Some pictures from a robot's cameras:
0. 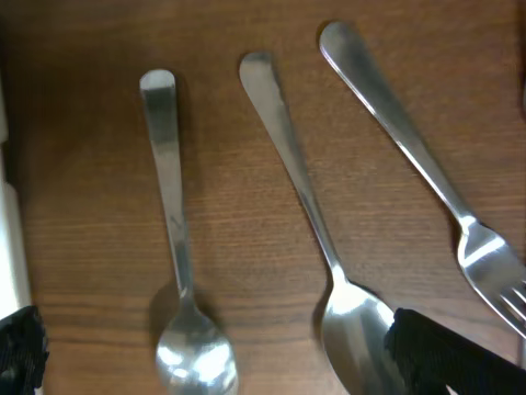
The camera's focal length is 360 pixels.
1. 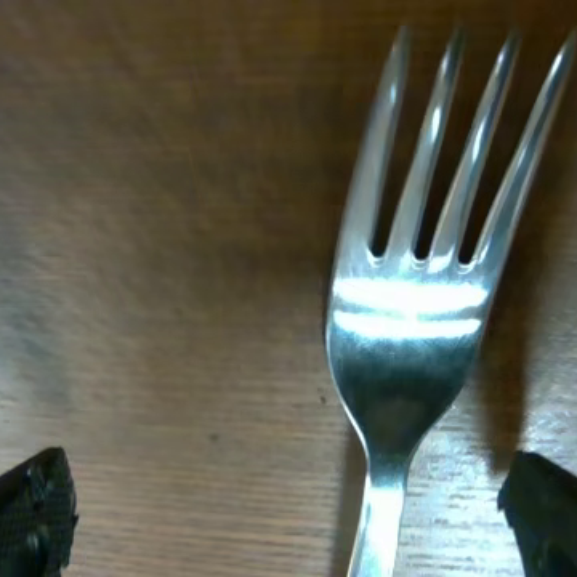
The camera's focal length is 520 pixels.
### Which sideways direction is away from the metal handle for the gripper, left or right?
Left.

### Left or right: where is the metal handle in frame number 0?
Right.

